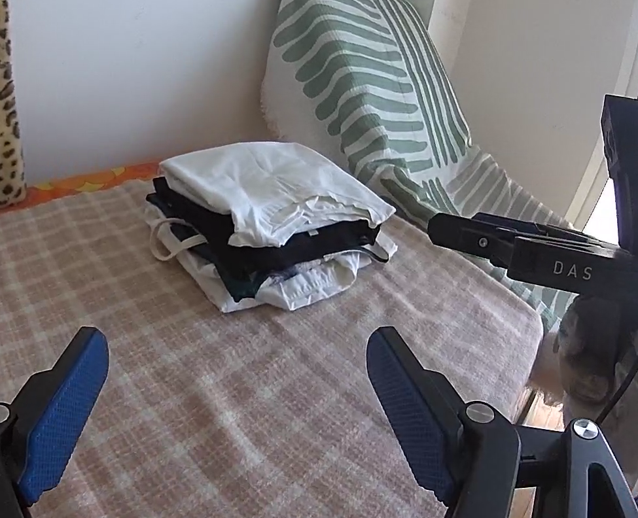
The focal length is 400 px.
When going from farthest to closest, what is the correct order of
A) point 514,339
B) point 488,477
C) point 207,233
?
point 514,339 → point 207,233 → point 488,477

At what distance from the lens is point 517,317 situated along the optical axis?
0.548 meters

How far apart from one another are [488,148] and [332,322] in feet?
4.164

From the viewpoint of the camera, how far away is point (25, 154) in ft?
1.660

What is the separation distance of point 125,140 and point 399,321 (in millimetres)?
563

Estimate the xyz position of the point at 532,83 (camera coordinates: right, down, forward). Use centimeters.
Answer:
(80.9, -59.5, 121.4)

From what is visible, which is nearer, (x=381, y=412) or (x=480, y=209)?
(x=381, y=412)

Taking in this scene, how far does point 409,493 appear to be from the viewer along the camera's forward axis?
0.958 feet

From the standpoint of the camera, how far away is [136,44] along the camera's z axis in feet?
1.855

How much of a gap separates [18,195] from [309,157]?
1.386 ft

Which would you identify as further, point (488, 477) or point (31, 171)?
point (31, 171)

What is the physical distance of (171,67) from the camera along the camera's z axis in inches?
25.44

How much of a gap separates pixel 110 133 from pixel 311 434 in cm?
60.1

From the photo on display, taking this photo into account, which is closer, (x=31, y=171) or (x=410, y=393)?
(x=410, y=393)

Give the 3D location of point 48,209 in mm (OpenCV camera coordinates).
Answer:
(-353, -60, 439)

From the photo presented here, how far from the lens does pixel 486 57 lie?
1.281 m

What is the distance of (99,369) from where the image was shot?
10.3 centimetres

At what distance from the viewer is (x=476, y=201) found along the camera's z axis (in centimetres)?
105.5

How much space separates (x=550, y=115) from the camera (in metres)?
1.218

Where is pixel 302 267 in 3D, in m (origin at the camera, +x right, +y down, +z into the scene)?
(-0.018, 0.010, 0.441)

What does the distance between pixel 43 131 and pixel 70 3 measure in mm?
216

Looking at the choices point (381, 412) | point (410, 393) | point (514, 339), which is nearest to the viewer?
point (410, 393)

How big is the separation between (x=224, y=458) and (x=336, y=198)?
1.080 ft
